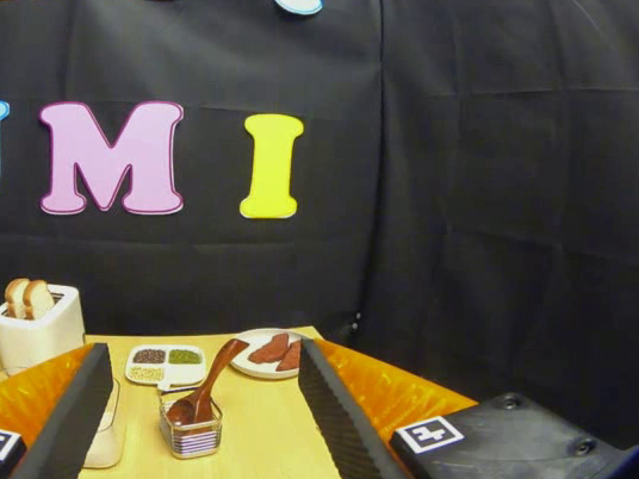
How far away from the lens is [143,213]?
841 mm

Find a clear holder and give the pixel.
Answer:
(190, 430)

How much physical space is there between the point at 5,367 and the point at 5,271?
0.338 m

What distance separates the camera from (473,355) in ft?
3.033

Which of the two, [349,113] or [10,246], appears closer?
[10,246]

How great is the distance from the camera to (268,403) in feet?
2.056

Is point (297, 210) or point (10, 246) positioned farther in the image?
point (297, 210)

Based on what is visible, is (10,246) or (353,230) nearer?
(10,246)

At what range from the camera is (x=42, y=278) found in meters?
0.750

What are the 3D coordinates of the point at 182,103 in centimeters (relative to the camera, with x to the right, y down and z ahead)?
(-32.2, -37.7, 82.9)

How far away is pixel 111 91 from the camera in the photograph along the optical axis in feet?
2.402

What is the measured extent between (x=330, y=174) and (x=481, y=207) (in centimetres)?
43.8

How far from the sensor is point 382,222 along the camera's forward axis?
1.153 metres

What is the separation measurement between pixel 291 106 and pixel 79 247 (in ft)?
2.283

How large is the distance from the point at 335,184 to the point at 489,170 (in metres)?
0.441

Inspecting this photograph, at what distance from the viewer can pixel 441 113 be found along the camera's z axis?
3.286 feet

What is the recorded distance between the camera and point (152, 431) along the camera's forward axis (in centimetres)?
49.6

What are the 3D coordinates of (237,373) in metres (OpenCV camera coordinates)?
(-0.142, 0.309, 0.713)
